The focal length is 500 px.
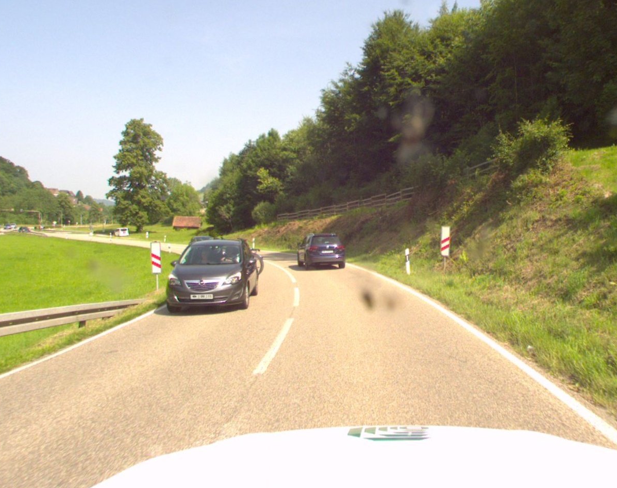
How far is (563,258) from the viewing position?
8801 millimetres

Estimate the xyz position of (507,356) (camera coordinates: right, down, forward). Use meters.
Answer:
(2.59, 1.43, 6.18)

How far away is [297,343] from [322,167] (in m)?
57.9

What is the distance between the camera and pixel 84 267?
4690cm

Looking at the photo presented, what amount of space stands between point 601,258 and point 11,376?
27.8ft

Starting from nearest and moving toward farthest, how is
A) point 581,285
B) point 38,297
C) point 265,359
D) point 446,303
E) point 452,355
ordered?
point 452,355
point 265,359
point 581,285
point 446,303
point 38,297

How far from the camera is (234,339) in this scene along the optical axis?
824 centimetres

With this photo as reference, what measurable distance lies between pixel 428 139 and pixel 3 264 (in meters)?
39.3

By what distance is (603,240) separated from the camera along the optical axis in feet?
27.0

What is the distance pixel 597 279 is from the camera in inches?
280

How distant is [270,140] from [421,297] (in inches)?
2629

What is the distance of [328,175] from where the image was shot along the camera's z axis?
67.2 meters

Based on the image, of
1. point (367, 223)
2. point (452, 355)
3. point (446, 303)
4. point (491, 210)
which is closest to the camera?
point (452, 355)

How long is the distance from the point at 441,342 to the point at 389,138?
4599 cm

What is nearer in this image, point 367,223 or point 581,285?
point 581,285

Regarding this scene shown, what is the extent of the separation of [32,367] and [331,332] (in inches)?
160

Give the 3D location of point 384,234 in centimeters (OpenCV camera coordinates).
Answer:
(476, -54, 3000)

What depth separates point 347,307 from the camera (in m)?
11.1

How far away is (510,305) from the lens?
8496mm

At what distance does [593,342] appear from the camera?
5.32 meters

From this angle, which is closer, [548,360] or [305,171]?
[548,360]

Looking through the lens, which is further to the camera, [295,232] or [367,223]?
[295,232]

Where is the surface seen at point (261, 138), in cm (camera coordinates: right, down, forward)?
(-656, -1541, 7547)
